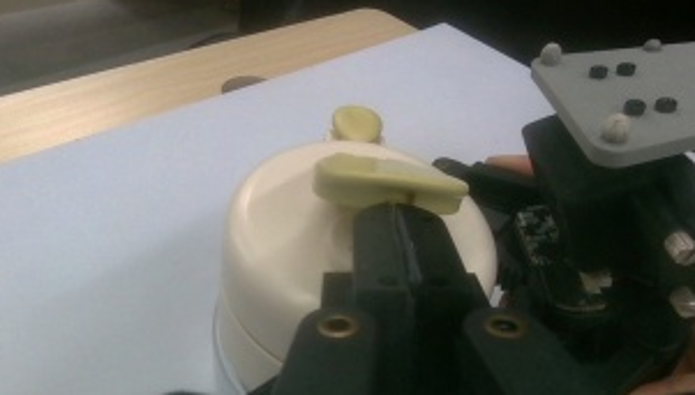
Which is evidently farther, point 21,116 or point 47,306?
point 21,116

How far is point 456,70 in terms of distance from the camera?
1.574 feet

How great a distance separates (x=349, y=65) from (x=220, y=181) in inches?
7.61

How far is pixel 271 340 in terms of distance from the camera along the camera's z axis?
0.107 metres

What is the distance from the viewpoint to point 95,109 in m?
0.375

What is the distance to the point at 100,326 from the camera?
224mm

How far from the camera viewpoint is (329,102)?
397 mm

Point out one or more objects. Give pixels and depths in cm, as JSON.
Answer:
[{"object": "small round yellow knob", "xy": [356, 121], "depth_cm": 17.9}, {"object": "yellowish handle", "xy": [386, 181], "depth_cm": 9.8}]

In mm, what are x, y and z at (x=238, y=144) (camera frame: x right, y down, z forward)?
(-74, -36, 340)

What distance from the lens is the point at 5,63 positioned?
1447mm

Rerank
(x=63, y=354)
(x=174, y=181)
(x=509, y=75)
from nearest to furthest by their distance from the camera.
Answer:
1. (x=63, y=354)
2. (x=174, y=181)
3. (x=509, y=75)

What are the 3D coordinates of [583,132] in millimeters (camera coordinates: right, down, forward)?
(52, -14, 112)

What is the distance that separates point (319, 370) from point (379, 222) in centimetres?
4.0

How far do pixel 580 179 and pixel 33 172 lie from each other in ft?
0.953

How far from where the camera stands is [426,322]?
3.11 inches

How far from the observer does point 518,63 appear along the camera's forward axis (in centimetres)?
51.7

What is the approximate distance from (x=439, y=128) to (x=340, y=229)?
30.0 centimetres

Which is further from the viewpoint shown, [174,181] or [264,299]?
[174,181]
